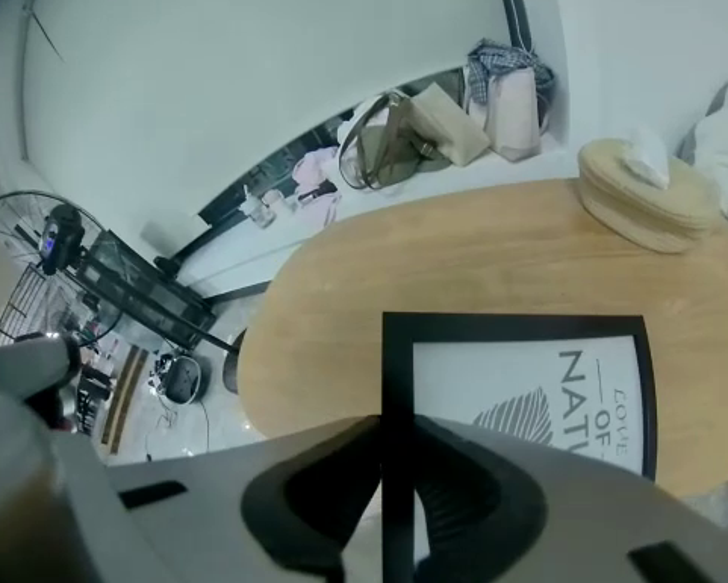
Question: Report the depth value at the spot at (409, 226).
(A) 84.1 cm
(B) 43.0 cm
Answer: B

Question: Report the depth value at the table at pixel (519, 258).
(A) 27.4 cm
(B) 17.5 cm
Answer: A

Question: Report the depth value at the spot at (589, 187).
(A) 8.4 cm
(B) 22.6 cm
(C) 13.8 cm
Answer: B

